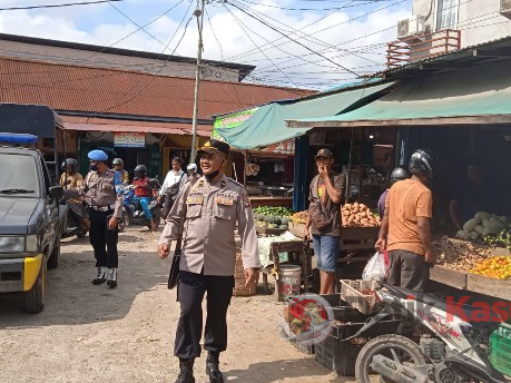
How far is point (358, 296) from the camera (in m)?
4.527
